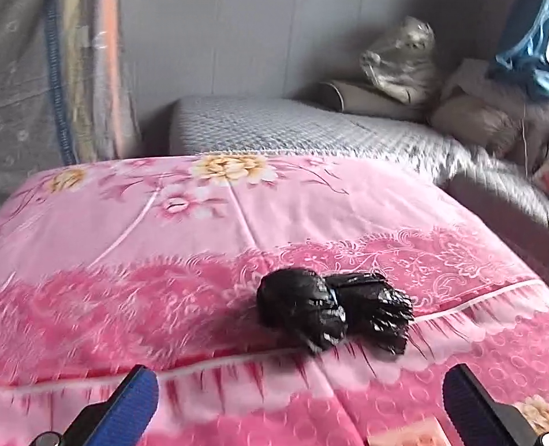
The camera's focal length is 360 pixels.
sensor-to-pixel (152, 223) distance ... 38.2 centimeters.
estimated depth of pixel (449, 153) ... 127.6 centimeters.
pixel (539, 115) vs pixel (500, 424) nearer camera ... Pixel (500, 424).
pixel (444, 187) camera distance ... 117.8 centimeters.
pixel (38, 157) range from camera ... 112.3 centimeters.
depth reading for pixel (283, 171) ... 53.4 centimeters.
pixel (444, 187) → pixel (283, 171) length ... 87.9 centimeters.
